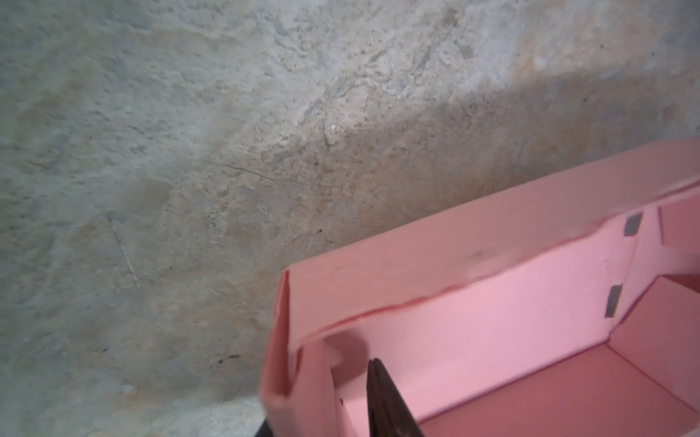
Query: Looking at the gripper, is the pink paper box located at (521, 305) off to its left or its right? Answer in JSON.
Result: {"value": "right"}
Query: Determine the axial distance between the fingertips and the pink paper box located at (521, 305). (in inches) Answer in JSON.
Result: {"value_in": 0.9}
